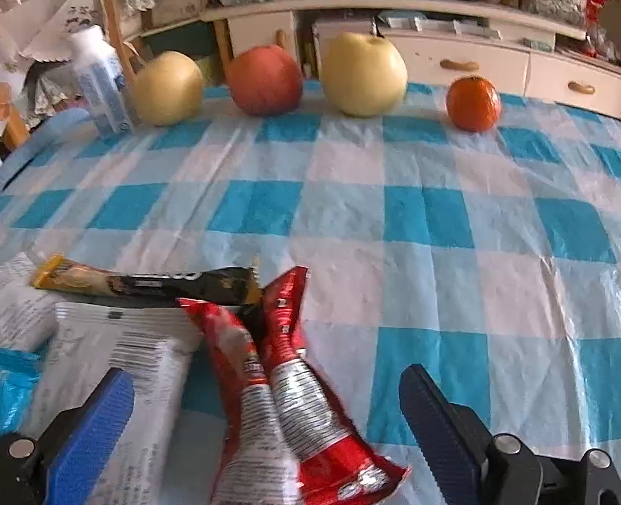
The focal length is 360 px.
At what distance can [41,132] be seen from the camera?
1.318 feet

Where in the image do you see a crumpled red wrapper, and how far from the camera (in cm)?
(285, 414), 12.0 cm

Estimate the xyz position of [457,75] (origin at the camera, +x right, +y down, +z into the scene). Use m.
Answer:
(0.547, -0.641, 1.142)

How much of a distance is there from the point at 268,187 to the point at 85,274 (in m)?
0.14

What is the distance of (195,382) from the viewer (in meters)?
0.16

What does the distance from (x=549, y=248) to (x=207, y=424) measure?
0.717 ft

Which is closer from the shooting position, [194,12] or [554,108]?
[554,108]

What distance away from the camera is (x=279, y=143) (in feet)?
0.98

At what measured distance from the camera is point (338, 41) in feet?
0.94

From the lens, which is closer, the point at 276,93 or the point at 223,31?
the point at 276,93

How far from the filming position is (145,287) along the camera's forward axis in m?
0.17

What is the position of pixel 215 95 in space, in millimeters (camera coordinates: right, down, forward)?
(-110, -191, 400)

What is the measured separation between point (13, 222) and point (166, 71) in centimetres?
21.8

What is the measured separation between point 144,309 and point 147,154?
209 millimetres

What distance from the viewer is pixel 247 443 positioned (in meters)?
0.11

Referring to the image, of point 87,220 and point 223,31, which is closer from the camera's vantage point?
point 87,220

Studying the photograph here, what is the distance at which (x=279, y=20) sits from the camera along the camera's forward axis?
1.10 metres

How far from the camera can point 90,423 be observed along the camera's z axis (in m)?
0.07
